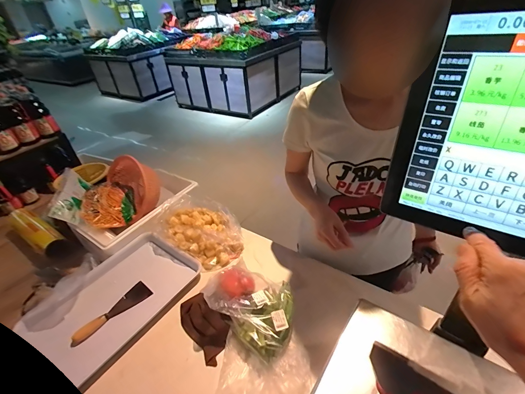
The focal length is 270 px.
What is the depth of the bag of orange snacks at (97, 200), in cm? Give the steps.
Opposite edges: (56, 191), (133, 217)
True size ~ 30.0 cm
Size in pixels = sqrt((133 - 56)**2 + (217 - 191)**2) = 81 px
Distance from the camera = focal length * true size / size in pixels = 270 * 30.0 / 81 = 100.0 cm
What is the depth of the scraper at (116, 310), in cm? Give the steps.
Opposite edges: (71, 339), (147, 286)
True size ~ 25.1 cm
Size in pixels = sqrt((147 - 71)**2 + (339 - 286)**2) = 93 px
Distance from the camera = focal length * true size / size in pixels = 270 * 25.1 / 93 = 72.9 cm
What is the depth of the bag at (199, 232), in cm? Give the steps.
Opposite edges: (169, 204), (238, 257)
True size ~ 29.5 cm
Size in pixels = sqrt((238 - 169)**2 + (257 - 204)**2) = 87 px
Distance from the camera = focal length * true size / size in pixels = 270 * 29.5 / 87 = 91.6 cm
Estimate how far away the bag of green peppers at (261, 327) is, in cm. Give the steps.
Opposite edges: (269, 286), (269, 362)
True size ~ 17.7 cm
Size in pixels = 362 - 286 = 76 px
Distance from the camera = focal length * true size / size in pixels = 270 * 17.7 / 76 = 62.9 cm
